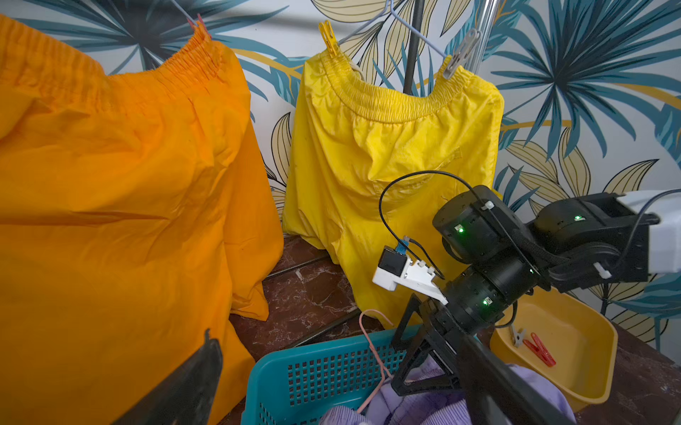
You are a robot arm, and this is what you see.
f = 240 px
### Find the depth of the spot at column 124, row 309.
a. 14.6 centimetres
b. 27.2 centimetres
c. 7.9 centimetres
b

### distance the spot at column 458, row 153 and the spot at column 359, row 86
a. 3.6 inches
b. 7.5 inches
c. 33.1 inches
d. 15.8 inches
b

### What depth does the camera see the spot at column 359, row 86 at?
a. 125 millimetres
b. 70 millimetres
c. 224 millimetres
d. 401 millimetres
d

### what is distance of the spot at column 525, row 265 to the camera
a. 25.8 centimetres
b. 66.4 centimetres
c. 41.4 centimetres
a

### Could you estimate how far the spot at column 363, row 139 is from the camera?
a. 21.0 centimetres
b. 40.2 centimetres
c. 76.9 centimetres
b

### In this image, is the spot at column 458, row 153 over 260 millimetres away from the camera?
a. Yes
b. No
a

